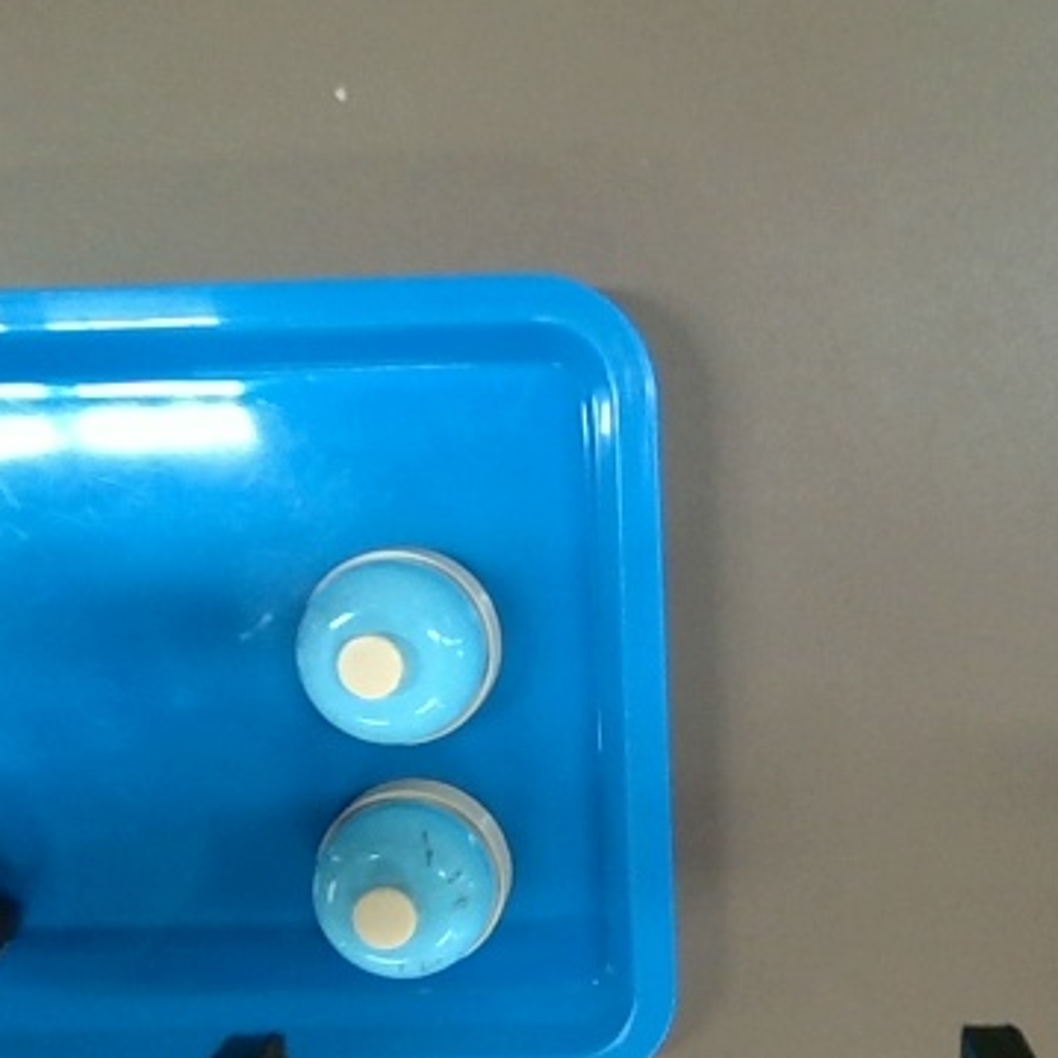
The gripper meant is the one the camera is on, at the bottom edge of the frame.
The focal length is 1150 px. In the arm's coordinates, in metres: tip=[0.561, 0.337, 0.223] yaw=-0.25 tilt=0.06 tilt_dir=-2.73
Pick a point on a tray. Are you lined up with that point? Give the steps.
Tray: pixel (113, 481)
Spot straight below the gripper: (690, 710)
Offset right in the picture ≈ -0.190 m
Offset up in the picture ≈ 0.081 m
Picture right, in the arm's axes = (cos(yaw), sin(yaw)) = (cos(-0.25), sin(-0.25)) = (0.969, -0.247)
Picture up, in the arm's axes = (-sin(yaw), cos(yaw)) = (0.247, 0.969)
Move = offset right · picture right + offset up · picture up = -0.190 · (0.969, -0.247) + 0.081 · (0.247, 0.969) = (-0.164, 0.125) m
Target = tip + move = (0.561, 0.337) + (-0.164, 0.125) = (0.397, 0.462) m
Length of the move = √((-0.164)² + 0.125²) = 0.206 m
Lined up (within 0.02 m)? 0.206 ≥ 0.02, so no
